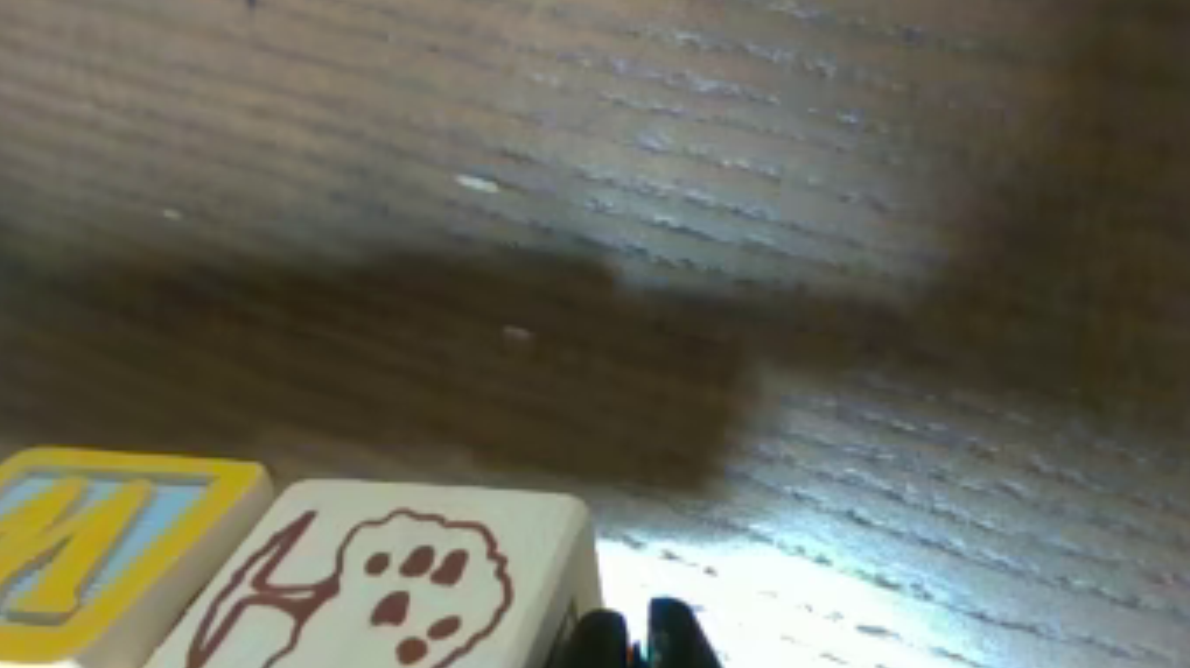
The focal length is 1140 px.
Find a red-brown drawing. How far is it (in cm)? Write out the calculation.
Location: (414, 599)
Endpoints: (208, 610), (505, 610)
Size in pixels = 505 - 208 = 297 px
Actual size ~ 2.6 cm
Depth = focal length * actual size / size in pixels = 1140 * 2.6 / 297 = 10.0 cm
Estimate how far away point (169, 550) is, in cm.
10.2
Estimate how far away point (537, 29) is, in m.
0.12
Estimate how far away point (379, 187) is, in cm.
13.5
